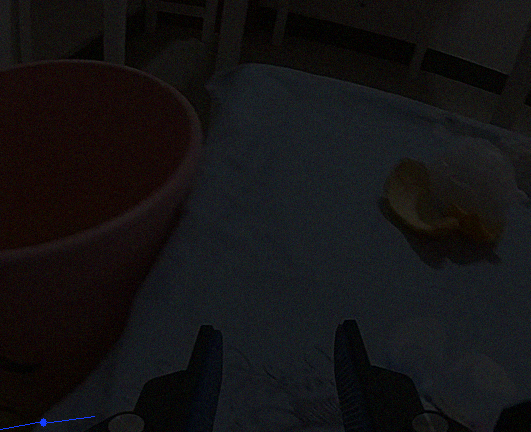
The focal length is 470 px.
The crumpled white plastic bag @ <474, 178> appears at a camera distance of 288mm.
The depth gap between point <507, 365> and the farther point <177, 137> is 79mm.
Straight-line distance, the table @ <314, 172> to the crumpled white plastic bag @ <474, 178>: 114mm.
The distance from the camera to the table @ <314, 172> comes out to 337mm.
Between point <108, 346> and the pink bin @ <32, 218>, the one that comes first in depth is point <108, 346>.
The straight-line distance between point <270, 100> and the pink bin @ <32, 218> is 239mm.
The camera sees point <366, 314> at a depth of 246mm.
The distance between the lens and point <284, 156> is 346mm.
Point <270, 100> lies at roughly 398mm from the camera.
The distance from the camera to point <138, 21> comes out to 1737mm.
